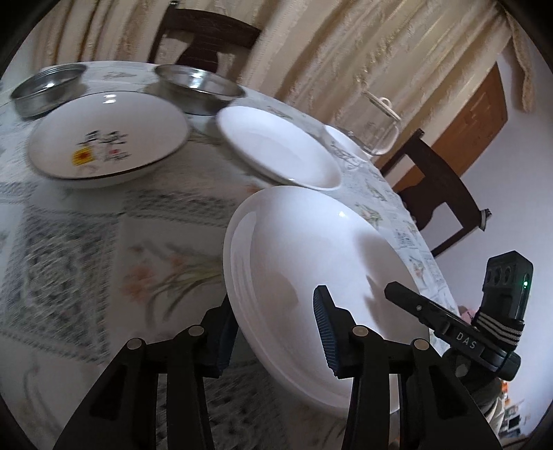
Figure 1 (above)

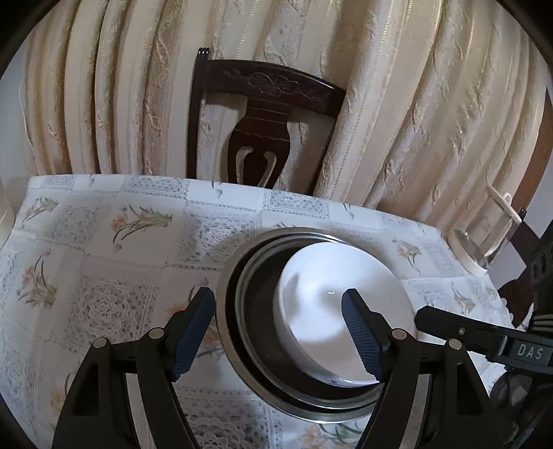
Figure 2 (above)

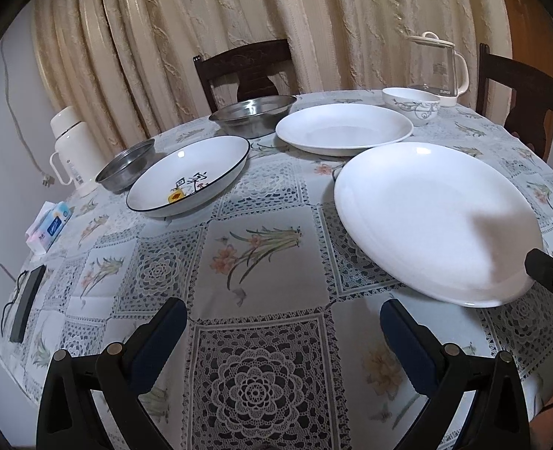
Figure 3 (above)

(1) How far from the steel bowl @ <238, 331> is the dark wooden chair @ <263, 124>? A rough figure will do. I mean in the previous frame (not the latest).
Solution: Approx. 49 centimeters
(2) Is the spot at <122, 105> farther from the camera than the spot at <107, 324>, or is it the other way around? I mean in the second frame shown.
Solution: The spot at <122, 105>
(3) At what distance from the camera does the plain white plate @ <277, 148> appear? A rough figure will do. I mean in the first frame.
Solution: Approx. 32 centimeters
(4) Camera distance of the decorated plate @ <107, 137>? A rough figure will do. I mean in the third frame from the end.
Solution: Approx. 16 centimeters
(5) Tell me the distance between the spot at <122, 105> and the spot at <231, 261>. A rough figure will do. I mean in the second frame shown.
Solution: Approx. 51 centimeters
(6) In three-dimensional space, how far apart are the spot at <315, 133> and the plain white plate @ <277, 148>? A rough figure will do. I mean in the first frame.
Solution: Approx. 23 centimeters
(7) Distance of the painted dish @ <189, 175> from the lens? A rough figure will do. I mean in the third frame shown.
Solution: Approx. 32 centimeters
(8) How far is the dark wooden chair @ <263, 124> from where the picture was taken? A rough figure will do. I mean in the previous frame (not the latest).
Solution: Approx. 48 centimeters
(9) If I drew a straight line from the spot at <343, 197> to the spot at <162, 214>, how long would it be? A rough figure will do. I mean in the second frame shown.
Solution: Approx. 44 centimeters
